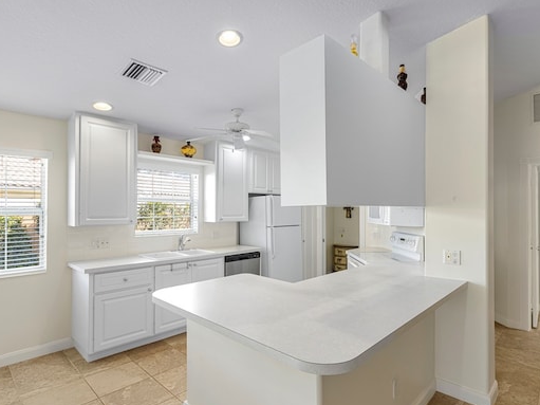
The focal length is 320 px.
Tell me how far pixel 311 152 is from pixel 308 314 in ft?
2.68

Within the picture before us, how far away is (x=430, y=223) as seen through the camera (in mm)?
2353

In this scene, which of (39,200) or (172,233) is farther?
(172,233)

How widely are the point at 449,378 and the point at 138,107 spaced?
3588 mm

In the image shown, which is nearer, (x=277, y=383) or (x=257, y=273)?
(x=277, y=383)

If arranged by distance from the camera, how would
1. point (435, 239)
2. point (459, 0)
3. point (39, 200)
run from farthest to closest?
point (39, 200)
point (435, 239)
point (459, 0)

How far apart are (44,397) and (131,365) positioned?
2.26ft

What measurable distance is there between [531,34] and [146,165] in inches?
159

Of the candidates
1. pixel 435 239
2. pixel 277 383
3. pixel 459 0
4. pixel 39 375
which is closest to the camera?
pixel 277 383

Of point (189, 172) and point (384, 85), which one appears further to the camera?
point (189, 172)

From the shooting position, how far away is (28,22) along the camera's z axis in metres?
1.82

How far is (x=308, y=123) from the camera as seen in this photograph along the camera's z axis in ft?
5.11

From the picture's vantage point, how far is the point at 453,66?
2.23 metres

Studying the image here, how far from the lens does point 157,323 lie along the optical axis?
139 inches

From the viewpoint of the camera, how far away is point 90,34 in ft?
6.39

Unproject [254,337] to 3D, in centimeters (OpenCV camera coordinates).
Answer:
(-7, 57, 133)

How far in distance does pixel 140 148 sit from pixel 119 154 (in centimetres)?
56

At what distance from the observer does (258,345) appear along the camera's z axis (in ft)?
4.23

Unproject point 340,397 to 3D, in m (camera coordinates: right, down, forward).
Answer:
(0.33, 0.91, 1.47)

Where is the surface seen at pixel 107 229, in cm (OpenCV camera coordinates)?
(-193, 33, 377)

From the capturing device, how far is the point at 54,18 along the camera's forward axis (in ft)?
5.88

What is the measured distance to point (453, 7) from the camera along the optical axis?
6.12 ft

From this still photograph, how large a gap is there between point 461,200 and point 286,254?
10.0ft
